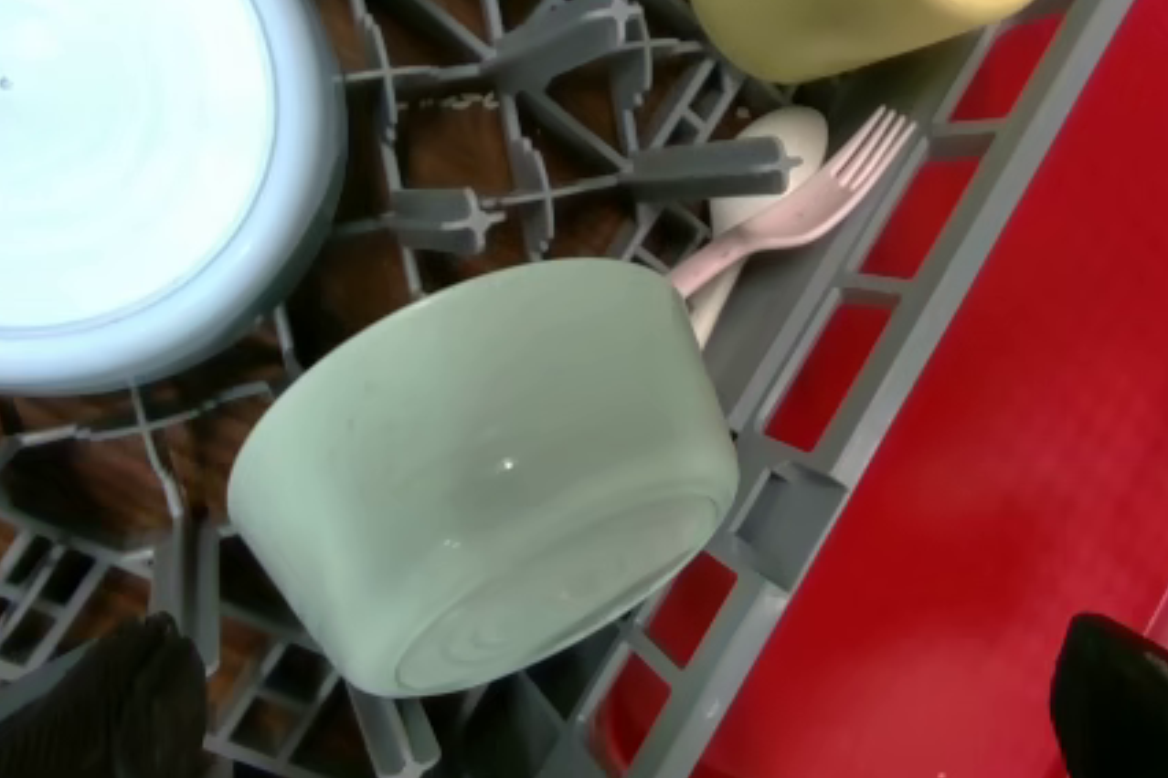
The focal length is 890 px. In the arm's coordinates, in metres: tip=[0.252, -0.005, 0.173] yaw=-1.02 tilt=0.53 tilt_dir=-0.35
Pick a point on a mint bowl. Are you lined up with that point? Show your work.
Mint bowl: at (492, 494)
Spot straight below the gripper: (446, 473)
Offset right in the picture: about 0.008 m
Offset up in the picture: about -0.004 m
Picture right, in the arm's axes = (cos(yaw), sin(yaw)) = (cos(-1.02), sin(-1.02)) = (0.523, -0.852)
Picture up, in the arm's axes = (-sin(yaw), cos(yaw)) = (0.852, 0.523)
Move = offset right * picture right + offset up * picture up = 0.008 * (0.523, -0.852) + (-0.004) * (0.852, 0.523) = (0.001, -0.009) m
Goal = tip + move = (0.252, -0.005) + (0.001, -0.009) = (0.253, -0.014) m
Distance to move = sqrt(0.001^2 + (-0.009)^2) = 0.009 m
Lined up (within 0.02 m)? 0.009 < 0.02, so yes
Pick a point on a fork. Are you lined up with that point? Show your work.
Fork: at (851, 162)
Spot straight below the gripper: (446, 473)
Offset right in the picture: about 0.131 m
Offset up in the picture: about 0.065 m
Picture right, in the arm's axes = (cos(yaw), sin(yaw)) = (cos(-1.02), sin(-1.02)) = (0.523, -0.852)
Picture up, in the arm's axes = (-sin(yaw), cos(yaw)) = (0.852, 0.523)
Move = offset right * picture right + offset up * picture up = 0.131 * (0.523, -0.852) + 0.065 * (0.852, 0.523) = (0.124, -0.078) m
Goal = tip + move = (0.252, -0.005) + (0.124, -0.078) = (0.376, -0.083) m
Distance to move = sqrt(0.124^2 + (-0.078)^2) = 0.146 m
Lined up (within 0.02 m)? 0.146 >= 0.02, so no
